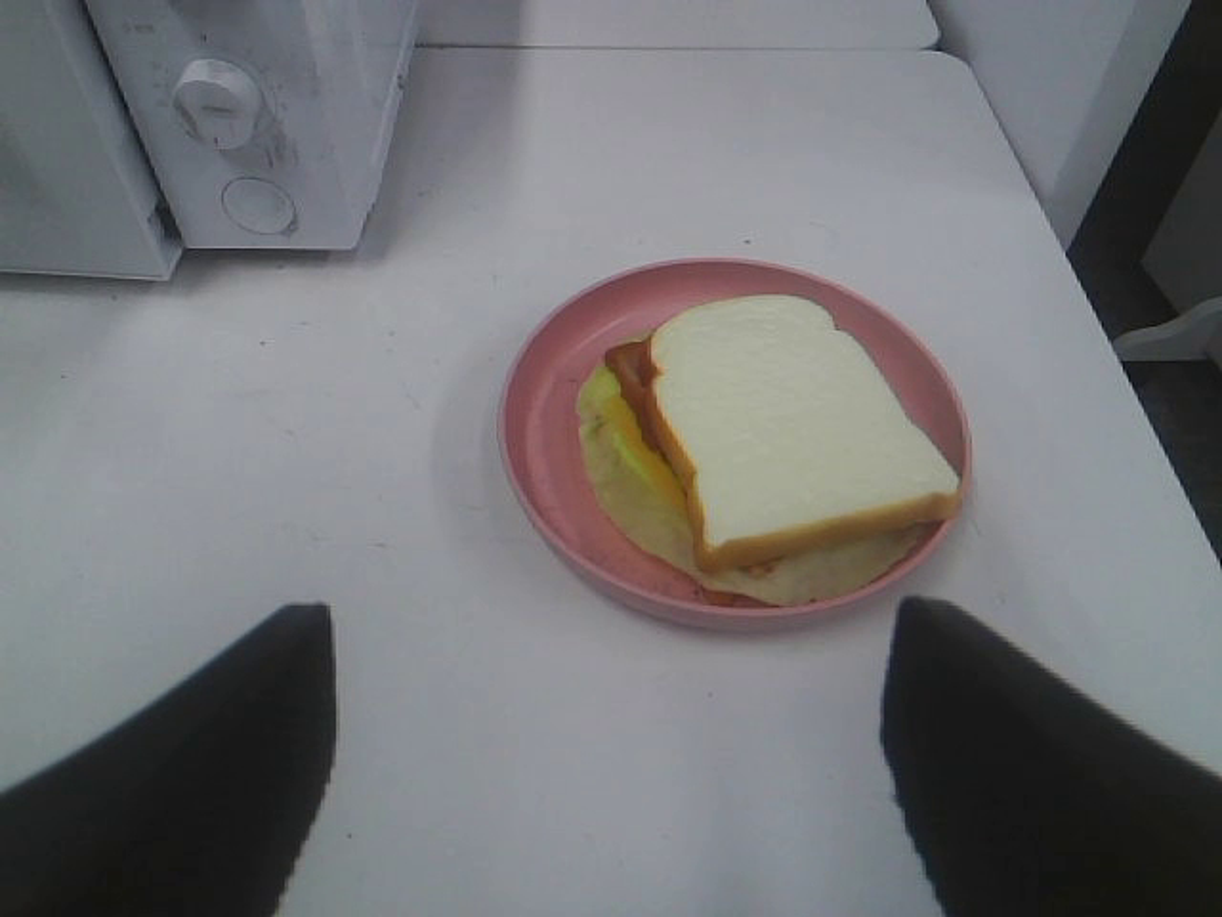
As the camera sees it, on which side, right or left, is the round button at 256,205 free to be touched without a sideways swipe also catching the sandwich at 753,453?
left
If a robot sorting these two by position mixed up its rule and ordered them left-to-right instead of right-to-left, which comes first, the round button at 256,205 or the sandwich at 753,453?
the round button
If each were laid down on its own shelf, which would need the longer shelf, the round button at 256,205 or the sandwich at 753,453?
the sandwich
